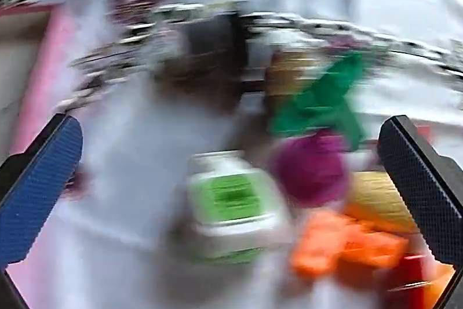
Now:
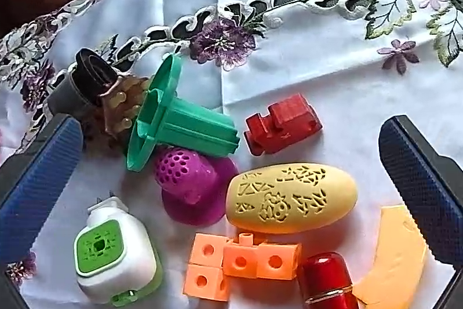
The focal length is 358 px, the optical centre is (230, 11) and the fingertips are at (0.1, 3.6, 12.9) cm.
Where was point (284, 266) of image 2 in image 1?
[388, 256]
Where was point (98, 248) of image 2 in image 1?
[229, 199]
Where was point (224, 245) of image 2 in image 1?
[344, 225]
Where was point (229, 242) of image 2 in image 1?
[347, 225]
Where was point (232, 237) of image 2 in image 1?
[347, 221]
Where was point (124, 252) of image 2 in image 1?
[267, 211]
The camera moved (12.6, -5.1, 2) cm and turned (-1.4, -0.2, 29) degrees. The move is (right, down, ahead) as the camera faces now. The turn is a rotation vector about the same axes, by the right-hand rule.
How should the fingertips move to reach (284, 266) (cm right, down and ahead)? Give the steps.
Match in image 1: (388, 256)
Lens distortion: too large to triangulate
Depth ~ 14.7 cm
Right of the camera ~ 2.8 cm
Down from the camera ~ 13.0 cm
From the fingertips = (right, down, depth) - fingertips = (2.8, 13.0, 14.7) - (0.1, 3.6, 12.9) = (2.7, 9.4, 1.8) cm
Between the fingers? no
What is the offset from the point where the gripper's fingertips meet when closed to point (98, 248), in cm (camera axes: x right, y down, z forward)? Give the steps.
Match in image 1: (229, 199)
Lens distortion: too large to triangulate
Depth ~ 16.4 cm
Right of the camera ~ -7.7 cm
Down from the camera ~ 13.8 cm
From the fingertips = (right, down, depth) - fingertips = (-7.7, 13.8, 16.4) - (0.1, 3.6, 12.9) = (-7.8, 10.2, 3.5) cm
Between the fingers? no
